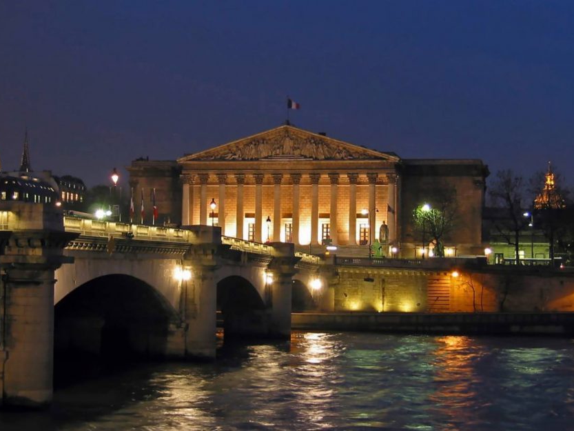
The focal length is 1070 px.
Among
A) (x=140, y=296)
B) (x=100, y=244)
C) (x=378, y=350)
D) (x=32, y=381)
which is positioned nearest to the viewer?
(x=32, y=381)

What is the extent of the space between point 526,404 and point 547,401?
1.27m

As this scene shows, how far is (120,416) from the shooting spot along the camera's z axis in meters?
41.7

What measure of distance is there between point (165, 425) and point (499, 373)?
78.7 feet

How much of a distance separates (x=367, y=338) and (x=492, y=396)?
27682mm

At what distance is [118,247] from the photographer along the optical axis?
159ft

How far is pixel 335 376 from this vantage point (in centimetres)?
5574

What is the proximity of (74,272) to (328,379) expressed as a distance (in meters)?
16.1

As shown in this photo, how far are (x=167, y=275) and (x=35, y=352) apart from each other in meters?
18.1

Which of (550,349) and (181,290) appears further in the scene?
(550,349)

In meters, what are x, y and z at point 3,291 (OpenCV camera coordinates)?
(-10.20, 2.72, 38.54)

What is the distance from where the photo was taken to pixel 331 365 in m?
60.3

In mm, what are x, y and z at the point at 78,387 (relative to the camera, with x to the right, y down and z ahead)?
(-9394, 7751, 48252)

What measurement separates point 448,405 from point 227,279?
85.7 feet

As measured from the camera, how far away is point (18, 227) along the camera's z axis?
38.5 m

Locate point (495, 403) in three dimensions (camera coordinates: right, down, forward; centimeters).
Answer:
(940, 847, 4822)

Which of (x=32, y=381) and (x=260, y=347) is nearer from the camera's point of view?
(x=32, y=381)

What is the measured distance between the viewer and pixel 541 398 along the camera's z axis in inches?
1950

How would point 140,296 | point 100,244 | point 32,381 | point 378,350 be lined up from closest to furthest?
point 32,381
point 100,244
point 140,296
point 378,350

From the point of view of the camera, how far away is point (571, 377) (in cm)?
5626

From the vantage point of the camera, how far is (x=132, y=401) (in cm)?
4537

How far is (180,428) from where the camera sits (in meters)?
40.1

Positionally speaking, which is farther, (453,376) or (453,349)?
(453,349)
